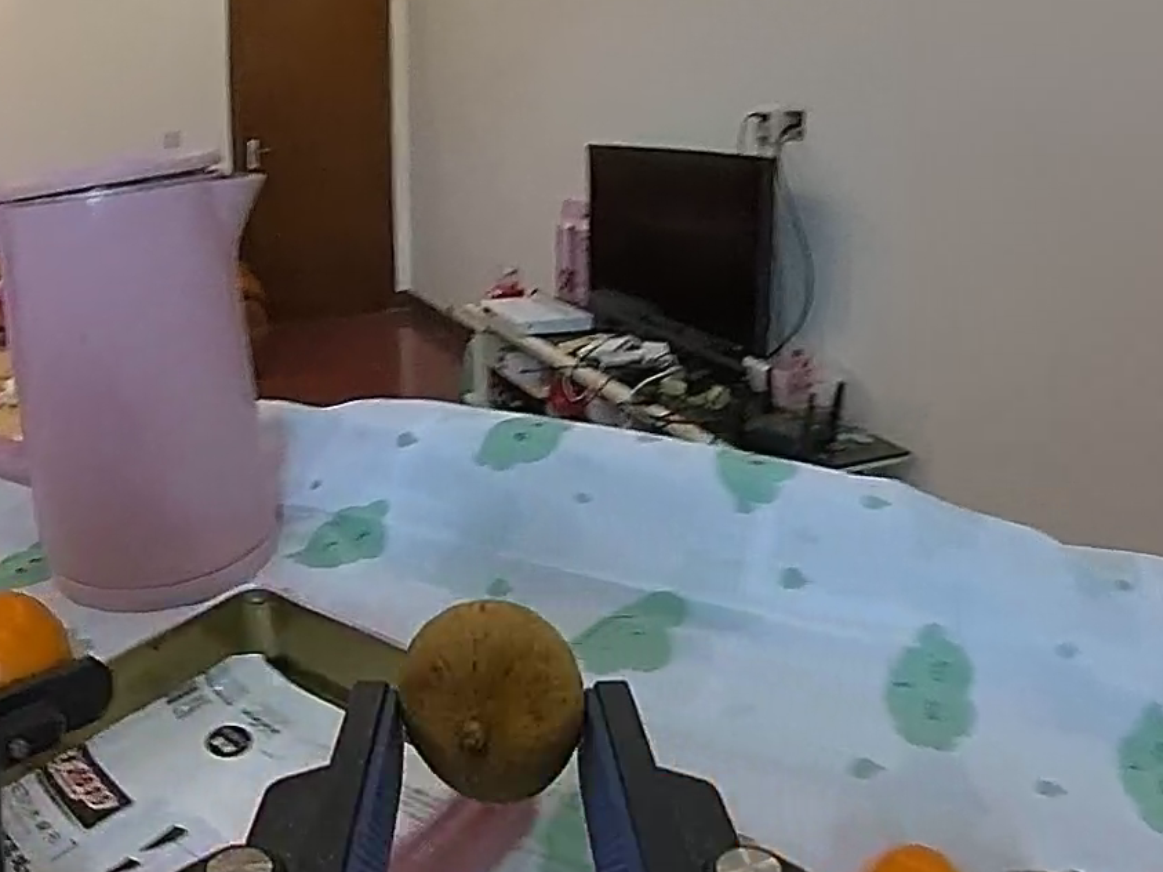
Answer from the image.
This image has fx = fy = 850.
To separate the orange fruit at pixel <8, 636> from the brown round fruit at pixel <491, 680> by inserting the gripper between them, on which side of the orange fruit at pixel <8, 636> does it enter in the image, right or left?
Right.
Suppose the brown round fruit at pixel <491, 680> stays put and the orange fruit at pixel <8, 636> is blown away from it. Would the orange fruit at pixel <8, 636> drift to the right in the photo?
No.
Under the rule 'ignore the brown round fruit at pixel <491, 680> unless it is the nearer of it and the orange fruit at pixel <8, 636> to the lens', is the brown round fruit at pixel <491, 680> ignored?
No.
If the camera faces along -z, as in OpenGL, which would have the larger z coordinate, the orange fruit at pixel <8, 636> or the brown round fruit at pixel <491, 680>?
The brown round fruit.
